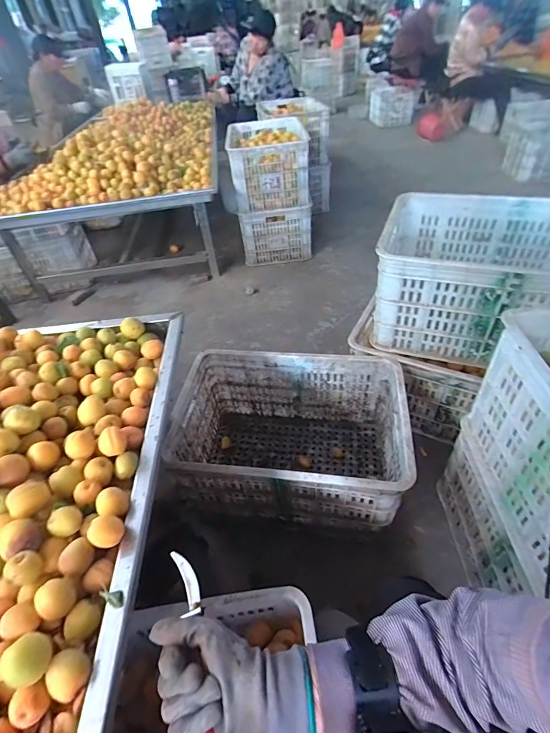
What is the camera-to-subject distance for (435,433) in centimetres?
102.6

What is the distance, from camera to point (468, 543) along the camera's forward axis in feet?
2.534

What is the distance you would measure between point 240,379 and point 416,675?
0.798 m

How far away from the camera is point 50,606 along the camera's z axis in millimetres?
394

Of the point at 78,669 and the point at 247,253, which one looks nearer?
the point at 78,669

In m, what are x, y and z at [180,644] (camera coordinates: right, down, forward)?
(-0.085, 0.248, 0.322)

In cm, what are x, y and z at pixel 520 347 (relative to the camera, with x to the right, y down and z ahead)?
(36.4, -2.8, 53.4)

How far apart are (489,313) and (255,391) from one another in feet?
2.028

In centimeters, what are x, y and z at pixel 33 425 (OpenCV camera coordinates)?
(-36.8, 9.0, 55.0)

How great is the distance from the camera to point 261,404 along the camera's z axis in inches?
43.10

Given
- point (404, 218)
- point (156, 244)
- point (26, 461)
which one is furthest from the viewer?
point (156, 244)

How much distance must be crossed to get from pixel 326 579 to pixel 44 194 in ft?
5.553

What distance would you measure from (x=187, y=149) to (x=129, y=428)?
1.834m

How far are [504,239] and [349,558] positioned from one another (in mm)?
912

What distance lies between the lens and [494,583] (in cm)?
67.5

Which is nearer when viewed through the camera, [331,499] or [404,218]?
[331,499]

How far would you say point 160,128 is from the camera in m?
2.266

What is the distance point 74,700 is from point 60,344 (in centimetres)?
57.5

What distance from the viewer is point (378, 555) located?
839 mm

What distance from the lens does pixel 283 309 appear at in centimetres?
158.4

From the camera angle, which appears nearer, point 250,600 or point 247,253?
point 250,600

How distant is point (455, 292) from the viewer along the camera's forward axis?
76.4 cm

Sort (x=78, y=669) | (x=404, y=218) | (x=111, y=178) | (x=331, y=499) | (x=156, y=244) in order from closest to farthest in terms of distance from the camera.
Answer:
(x=78, y=669) < (x=331, y=499) < (x=404, y=218) < (x=111, y=178) < (x=156, y=244)
